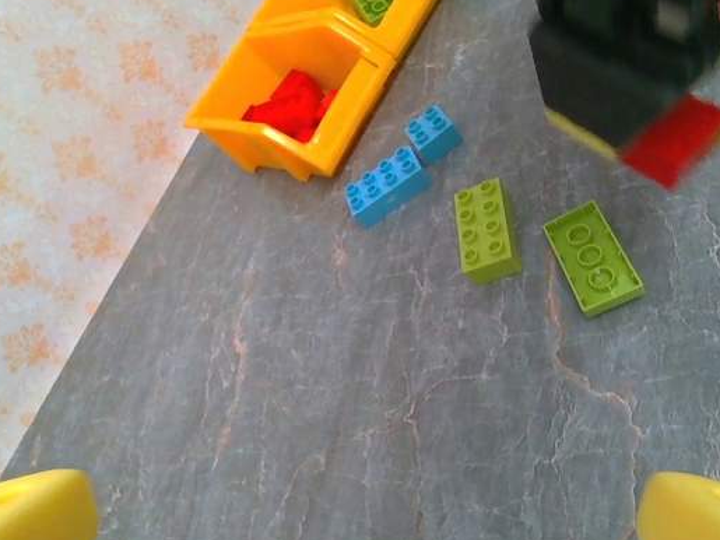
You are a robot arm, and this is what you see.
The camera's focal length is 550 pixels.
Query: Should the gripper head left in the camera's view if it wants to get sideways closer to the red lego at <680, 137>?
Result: no
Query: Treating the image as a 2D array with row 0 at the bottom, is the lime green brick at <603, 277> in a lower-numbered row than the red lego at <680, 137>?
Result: yes
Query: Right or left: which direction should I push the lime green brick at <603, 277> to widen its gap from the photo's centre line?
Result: right
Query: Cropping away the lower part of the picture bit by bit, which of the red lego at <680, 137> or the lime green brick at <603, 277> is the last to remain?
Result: the red lego
